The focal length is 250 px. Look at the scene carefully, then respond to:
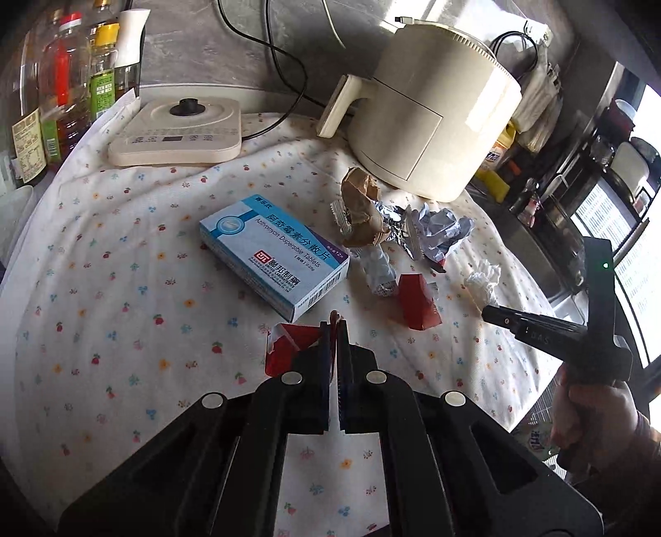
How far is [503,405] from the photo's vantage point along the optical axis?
178 mm

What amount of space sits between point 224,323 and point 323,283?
73 millimetres

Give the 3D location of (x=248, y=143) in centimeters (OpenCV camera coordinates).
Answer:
(-11.1, -16.6, 30.8)

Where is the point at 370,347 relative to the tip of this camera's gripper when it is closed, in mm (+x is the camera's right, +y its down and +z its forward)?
(31, 27, 51)

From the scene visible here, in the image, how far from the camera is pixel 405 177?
33.5 cm

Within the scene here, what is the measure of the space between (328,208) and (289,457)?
0.230 meters

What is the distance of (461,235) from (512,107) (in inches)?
9.81

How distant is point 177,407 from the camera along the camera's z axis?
110 millimetres

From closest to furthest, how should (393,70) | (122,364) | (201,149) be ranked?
(122,364)
(201,149)
(393,70)

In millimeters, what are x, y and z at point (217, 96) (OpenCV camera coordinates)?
(-202, -301, 348)

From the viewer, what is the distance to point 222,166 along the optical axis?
0.246 metres

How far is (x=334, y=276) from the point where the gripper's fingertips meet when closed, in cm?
5.7

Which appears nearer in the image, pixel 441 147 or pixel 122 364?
pixel 122 364

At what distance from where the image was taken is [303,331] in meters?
0.125

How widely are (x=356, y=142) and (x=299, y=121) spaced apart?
0.366 ft

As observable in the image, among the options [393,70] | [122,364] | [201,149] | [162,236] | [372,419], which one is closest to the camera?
[372,419]

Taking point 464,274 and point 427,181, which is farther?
point 427,181

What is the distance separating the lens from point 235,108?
1.085ft

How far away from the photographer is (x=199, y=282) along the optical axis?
167 millimetres

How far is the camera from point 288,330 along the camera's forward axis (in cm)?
12.5

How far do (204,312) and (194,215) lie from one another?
98mm

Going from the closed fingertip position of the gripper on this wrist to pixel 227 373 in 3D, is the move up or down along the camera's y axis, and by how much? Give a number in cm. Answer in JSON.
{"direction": "down", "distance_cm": 3.2}

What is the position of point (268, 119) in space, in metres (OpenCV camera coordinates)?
(-0.101, -0.237, 0.359)

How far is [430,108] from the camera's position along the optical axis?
0.259 metres

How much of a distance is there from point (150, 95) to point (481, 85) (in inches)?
20.54

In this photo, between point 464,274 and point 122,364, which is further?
point 464,274

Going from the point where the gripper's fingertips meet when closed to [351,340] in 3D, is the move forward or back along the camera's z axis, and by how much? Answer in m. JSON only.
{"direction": "forward", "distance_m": 0.048}
